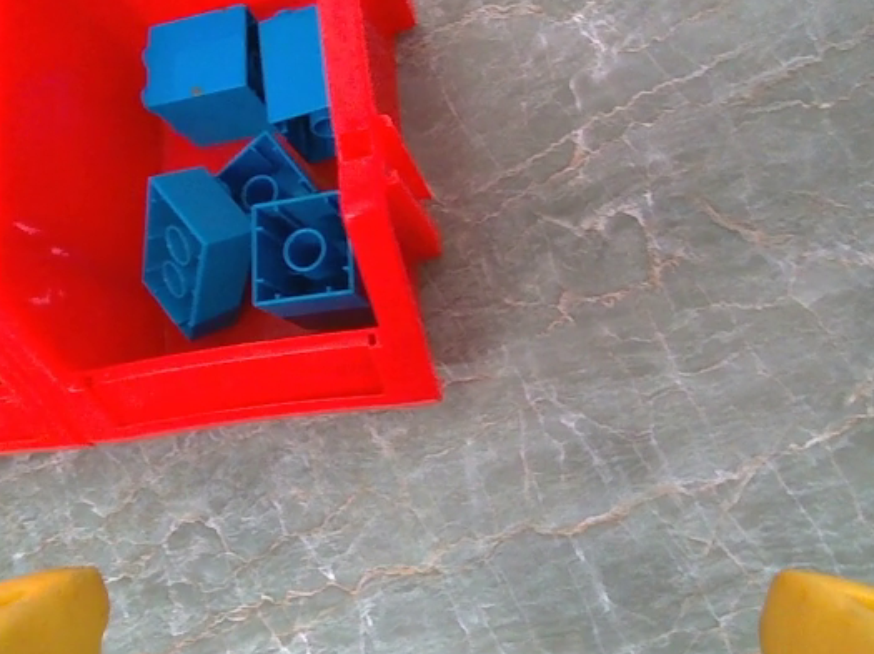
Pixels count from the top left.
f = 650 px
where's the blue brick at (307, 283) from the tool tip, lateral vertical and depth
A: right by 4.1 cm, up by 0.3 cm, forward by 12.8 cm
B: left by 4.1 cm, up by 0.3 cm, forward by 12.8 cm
B
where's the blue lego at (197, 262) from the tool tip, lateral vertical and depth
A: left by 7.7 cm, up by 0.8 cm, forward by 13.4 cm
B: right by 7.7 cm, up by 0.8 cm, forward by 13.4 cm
A
